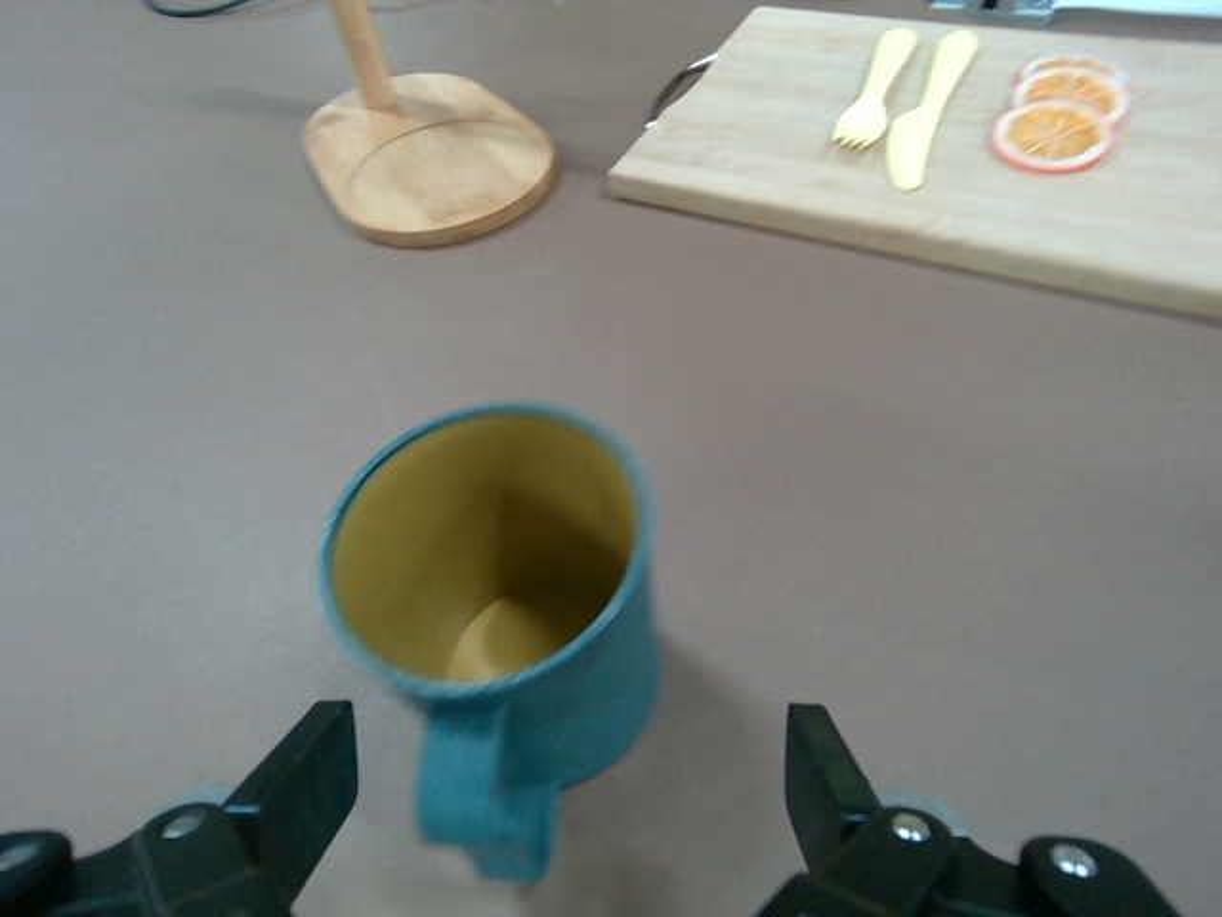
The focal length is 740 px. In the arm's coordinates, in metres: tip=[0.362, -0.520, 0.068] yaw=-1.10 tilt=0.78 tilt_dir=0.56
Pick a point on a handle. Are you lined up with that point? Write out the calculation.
Handle: at (482, 812)
Spot straight below the gripper: (611, 833)
Error right in the picture ~ -0.018 m
Error up in the picture ~ -0.014 m (as if seen from straight overhead; perspective puts the point's pixel above the landing spot)
Picture right, in the arm's axes = (cos(yaw), sin(yaw)) = (cos(-1.10), sin(-1.10)) = (0.454, -0.891)
Picture up, in the arm's axes = (-sin(yaw), cos(yaw)) = (0.891, 0.454)
Move = error right * picture right + error up * picture up = -0.018 * (0.454, -0.891) + (-0.014) * (0.891, 0.454) = (-0.021, 0.010) m
Goal = tip + move = (0.362, -0.520) + (-0.021, 0.010) = (0.341, -0.510) m
Length of the move = sqrt((-0.021)**2 + 0.010**2) = 0.023 m
Lined up (within 0.02 m)? 0.023 >= 0.02, so no
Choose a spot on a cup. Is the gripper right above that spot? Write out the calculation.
Cup: at (485, 554)
Spot straight below the gripper: (611, 833)
Error right in the picture ~ -0.037 m
Error up in the picture ~ 0.078 m
Picture right, in the arm's axes = (cos(yaw), sin(yaw)) = (cos(-1.10), sin(-1.10)) = (0.454, -0.891)
Picture up, in the arm's axes = (-sin(yaw), cos(yaw)) = (0.891, 0.454)
Move = error right * picture right + error up * picture up = -0.037 * (0.454, -0.891) + 0.078 * (0.891, 0.454) = (0.053, 0.068) m
Goal = tip + move = (0.362, -0.520) + (0.053, 0.068) = (0.415, -0.452) m
Length of the move = sqrt(0.053**2 + 0.068**2) = 0.086 m
Lined up (within 0.02 m)? 0.086 >= 0.02, so no
